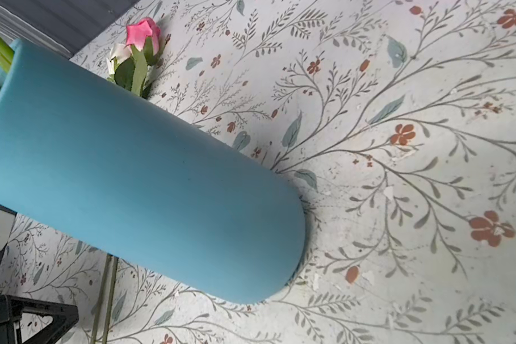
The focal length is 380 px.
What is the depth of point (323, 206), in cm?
28.0
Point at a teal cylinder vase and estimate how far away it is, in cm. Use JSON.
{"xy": [71, 151], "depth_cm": 17.0}
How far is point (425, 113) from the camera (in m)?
0.253
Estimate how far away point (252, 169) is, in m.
0.252
